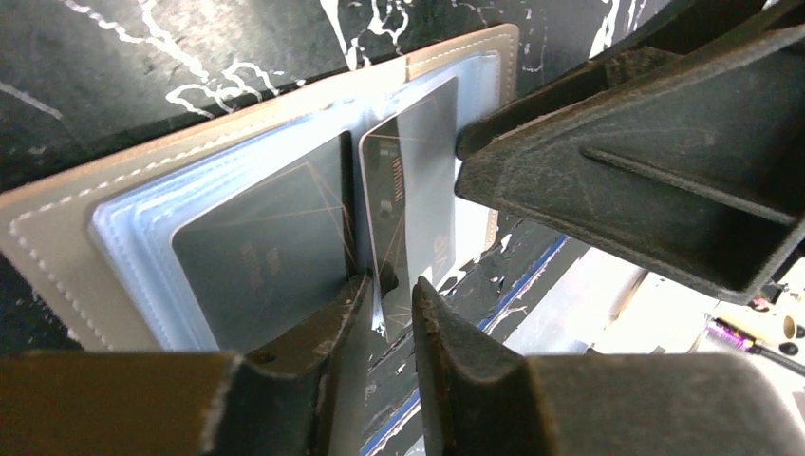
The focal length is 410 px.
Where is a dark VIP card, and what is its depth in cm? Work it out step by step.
Pixel: (267, 249)
Opposite edges: (198, 300), (351, 209)
Size in the image = √((351 - 198)² + (300 - 209)²) = 178 px
Real size ≈ 5.2 cm
Distance from the camera = focal length · real size / size in the image = 410 · 5.2 / 178 = 12.0 cm
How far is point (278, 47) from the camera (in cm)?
9.6
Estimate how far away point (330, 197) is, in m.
0.124
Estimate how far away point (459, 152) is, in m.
0.156
